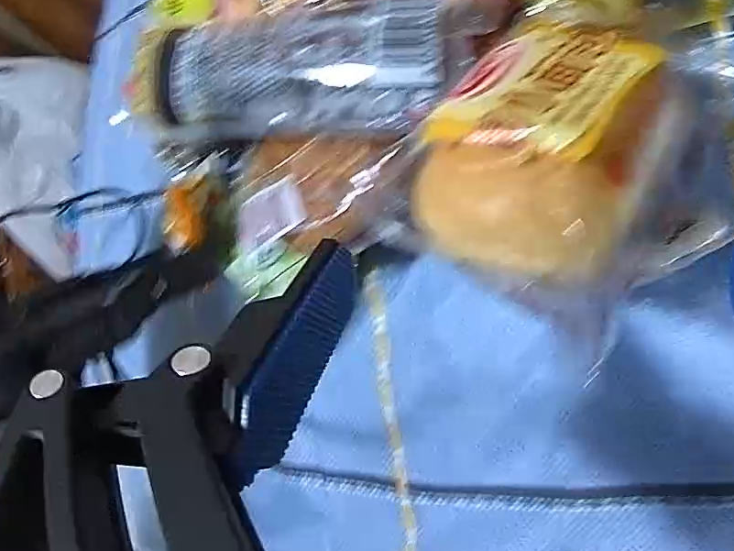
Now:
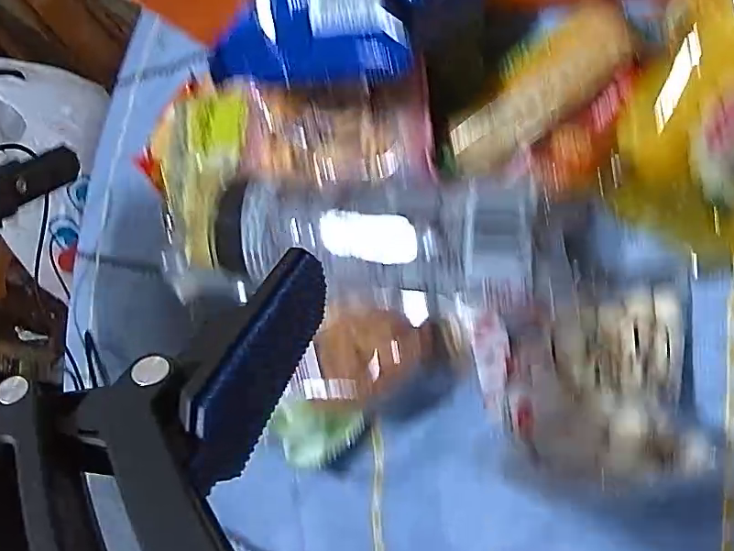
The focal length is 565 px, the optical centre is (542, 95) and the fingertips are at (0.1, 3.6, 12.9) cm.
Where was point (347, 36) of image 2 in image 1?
out of view
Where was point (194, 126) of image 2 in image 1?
[166, 14]
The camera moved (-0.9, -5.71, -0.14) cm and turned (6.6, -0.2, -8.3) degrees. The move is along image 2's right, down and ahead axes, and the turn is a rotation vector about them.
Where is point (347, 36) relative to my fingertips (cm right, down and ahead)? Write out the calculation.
Same point in image 1: out of view, so can't triangulate
Depth by eye ≈ 18.2 cm
Right of the camera ≈ -6.6 cm
Down from the camera ≈ -2.0 cm
From the fingertips = (right, down, depth) − fingertips = (-6.6, -2.0, 18.2) − (0.1, 3.6, 12.9) = (-6.7, -5.6, 5.3) cm
Would the fingertips close on that exact spot? no
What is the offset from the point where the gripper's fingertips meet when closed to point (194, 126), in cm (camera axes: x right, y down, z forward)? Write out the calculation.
Same point in image 1: (166, 14)
Lens distortion: too large to triangulate
Depth by eye ≈ 24.7 cm
Right of the camera ≈ -17.7 cm
Down from the camera ≈ 1.6 cm
From the fingertips = (right, down, depth) − fingertips = (-17.7, 1.6, 24.7) − (0.1, 3.6, 12.9) = (-17.8, -2.0, 11.8) cm
Would the fingertips close on that exact spot? no
